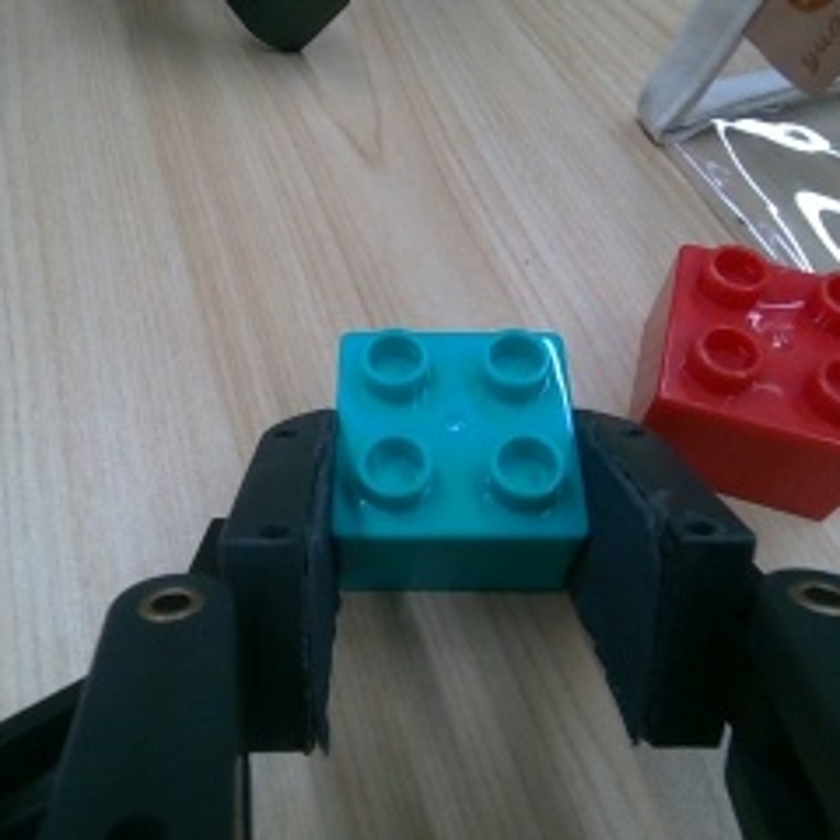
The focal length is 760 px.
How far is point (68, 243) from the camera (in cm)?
14.2
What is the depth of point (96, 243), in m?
0.142
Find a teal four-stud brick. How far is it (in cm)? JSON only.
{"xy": [456, 460], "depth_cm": 8.9}
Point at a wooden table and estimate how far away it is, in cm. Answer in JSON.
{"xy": [5, 351], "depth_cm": 12.9}
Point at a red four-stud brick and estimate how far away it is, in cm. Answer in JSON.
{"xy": [775, 372], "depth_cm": 10.6}
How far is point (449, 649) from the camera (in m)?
0.103
